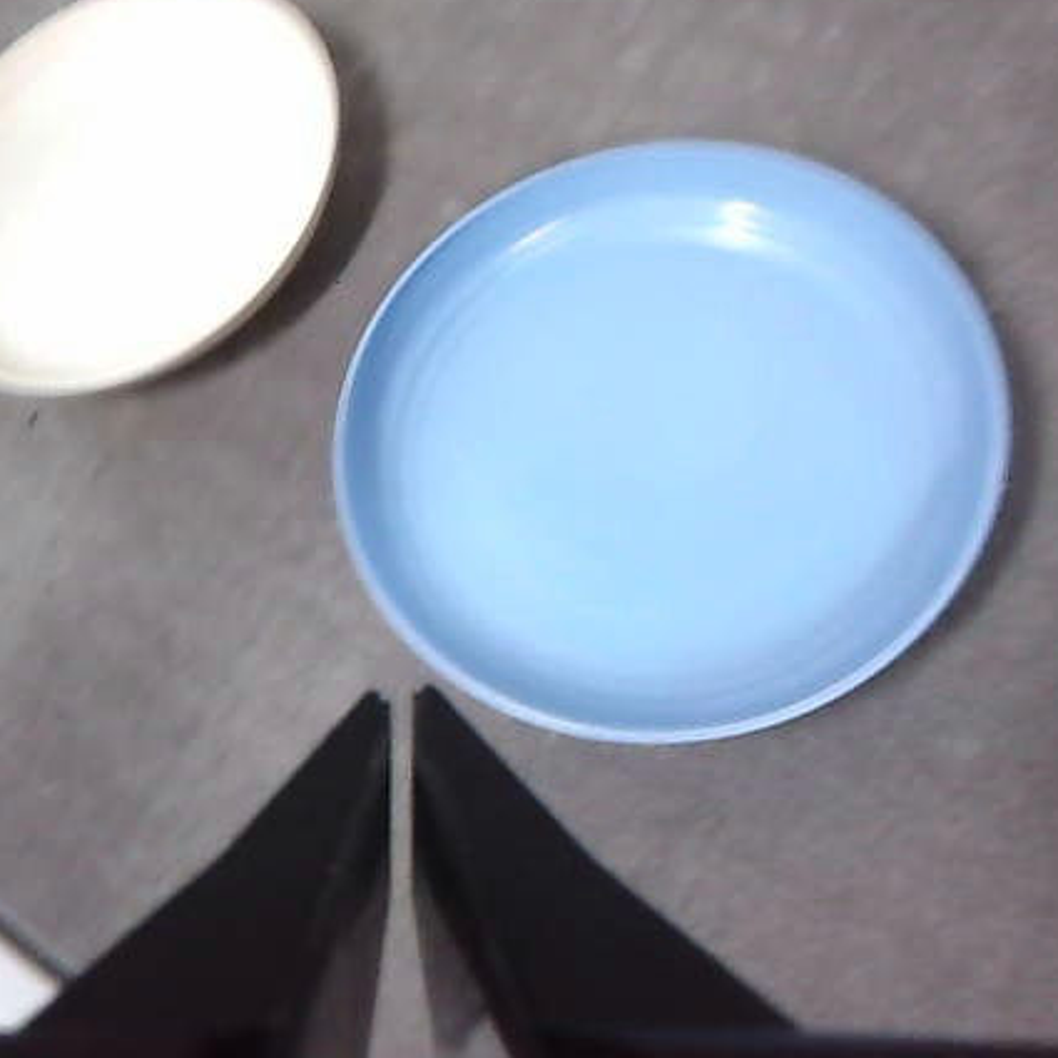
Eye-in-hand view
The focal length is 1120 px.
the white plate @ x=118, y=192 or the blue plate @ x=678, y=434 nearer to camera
the blue plate
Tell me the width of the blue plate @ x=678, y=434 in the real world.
0.200 metres
